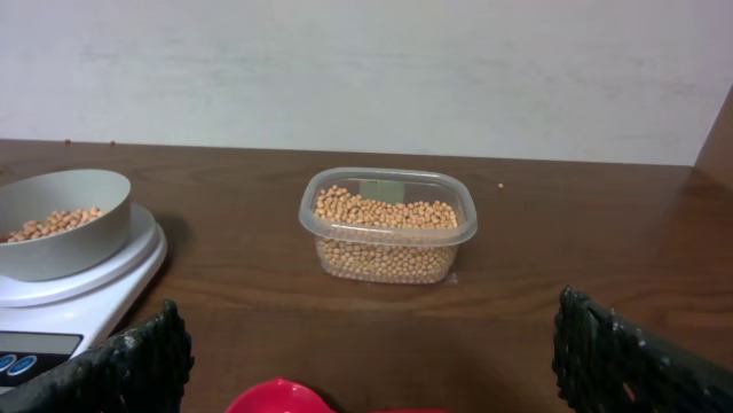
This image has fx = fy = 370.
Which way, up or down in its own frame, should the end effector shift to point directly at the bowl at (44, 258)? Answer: Down
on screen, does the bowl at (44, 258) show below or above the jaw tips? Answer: Above
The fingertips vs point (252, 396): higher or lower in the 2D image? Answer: Higher
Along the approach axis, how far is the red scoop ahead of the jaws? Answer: 84 mm
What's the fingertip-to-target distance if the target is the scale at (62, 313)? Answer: 302 mm
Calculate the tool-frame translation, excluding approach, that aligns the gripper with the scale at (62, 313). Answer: 232 mm left, 123 mm down
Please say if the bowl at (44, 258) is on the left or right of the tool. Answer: Left
